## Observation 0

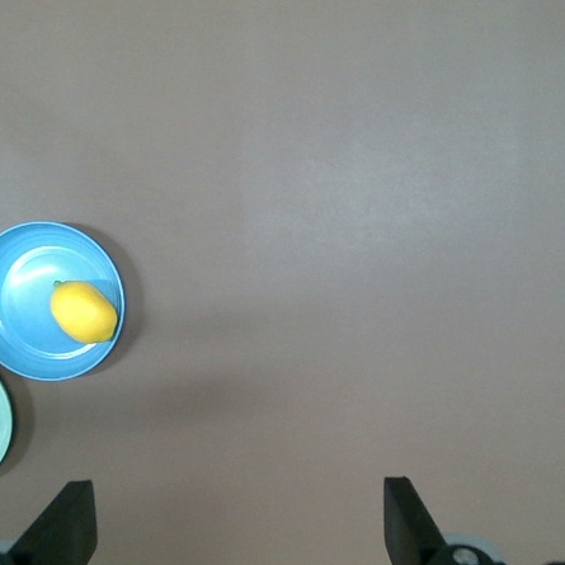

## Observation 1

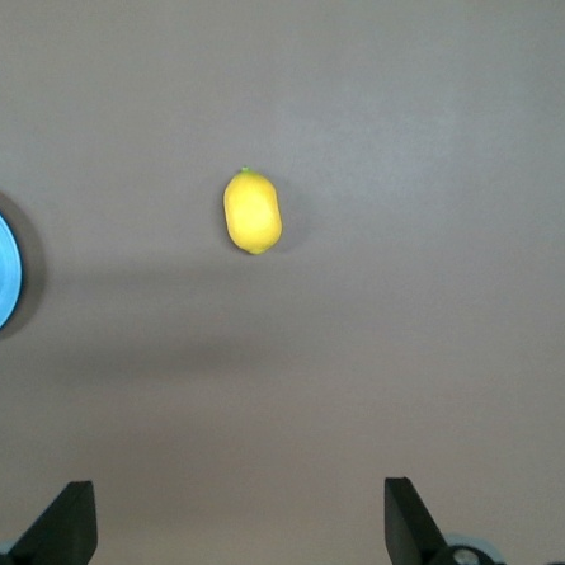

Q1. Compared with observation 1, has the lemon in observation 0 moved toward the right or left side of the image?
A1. Left.

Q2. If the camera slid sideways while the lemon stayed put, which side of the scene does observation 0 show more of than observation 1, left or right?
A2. Right.

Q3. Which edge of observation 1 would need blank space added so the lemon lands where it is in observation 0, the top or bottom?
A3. Top.

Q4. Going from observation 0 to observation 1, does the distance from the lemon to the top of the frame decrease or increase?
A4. Decrease.

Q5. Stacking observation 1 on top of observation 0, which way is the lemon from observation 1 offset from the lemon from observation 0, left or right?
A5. Right.

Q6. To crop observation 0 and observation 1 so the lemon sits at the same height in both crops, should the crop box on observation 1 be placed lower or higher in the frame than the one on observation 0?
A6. Higher.

